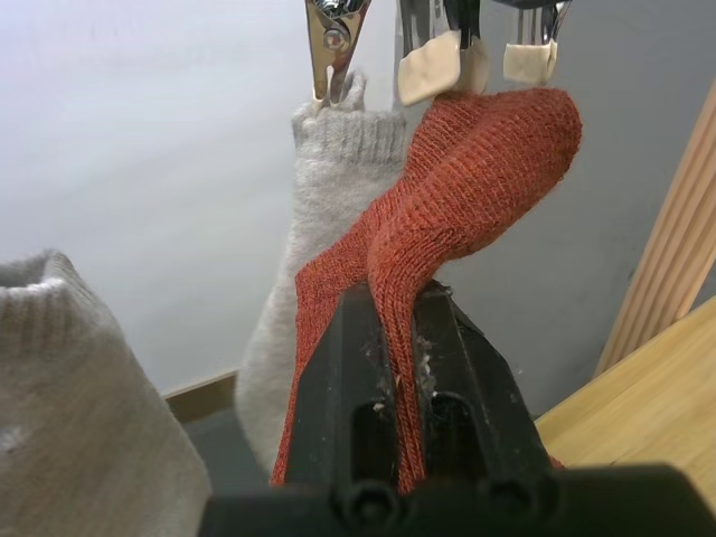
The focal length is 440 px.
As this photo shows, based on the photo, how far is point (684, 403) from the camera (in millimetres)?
295

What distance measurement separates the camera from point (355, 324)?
77mm

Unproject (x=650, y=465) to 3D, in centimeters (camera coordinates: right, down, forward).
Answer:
(3.3, 2.3, 5.0)

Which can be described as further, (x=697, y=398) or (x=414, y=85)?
(x=697, y=398)

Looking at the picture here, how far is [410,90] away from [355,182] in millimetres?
41

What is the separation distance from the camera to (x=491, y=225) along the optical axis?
0.081 meters

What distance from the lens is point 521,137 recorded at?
79mm

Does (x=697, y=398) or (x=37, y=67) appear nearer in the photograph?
(x=697, y=398)

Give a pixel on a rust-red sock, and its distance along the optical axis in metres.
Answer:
(470, 178), 0.079 metres

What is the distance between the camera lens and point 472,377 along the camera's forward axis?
6.7 centimetres

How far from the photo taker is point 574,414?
28.3 cm

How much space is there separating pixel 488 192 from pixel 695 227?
33.7cm

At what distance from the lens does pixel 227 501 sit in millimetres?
50

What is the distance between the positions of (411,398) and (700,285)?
38.8 cm

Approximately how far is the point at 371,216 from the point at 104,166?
0.719m

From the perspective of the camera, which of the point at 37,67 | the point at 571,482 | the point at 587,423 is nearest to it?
the point at 571,482

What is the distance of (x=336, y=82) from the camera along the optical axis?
118 millimetres

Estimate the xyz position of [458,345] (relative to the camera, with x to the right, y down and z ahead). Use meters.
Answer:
(0.015, 0.013, 0.071)
